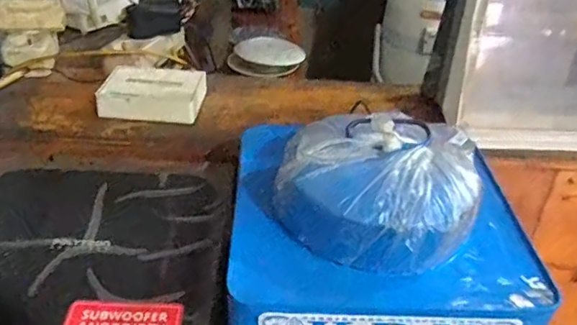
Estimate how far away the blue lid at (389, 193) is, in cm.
41.9
